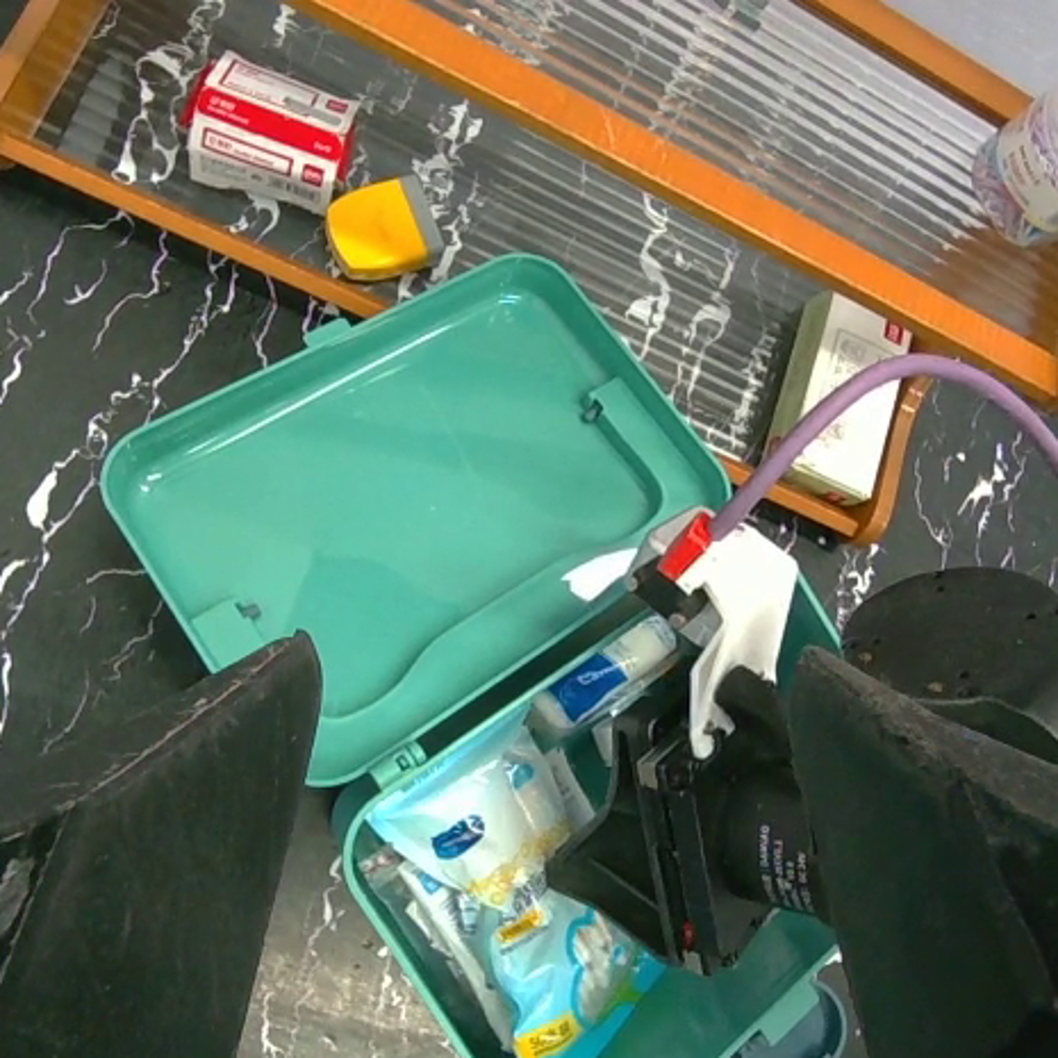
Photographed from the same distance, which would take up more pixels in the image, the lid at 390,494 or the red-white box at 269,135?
the lid
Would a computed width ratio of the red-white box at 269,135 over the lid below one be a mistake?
no
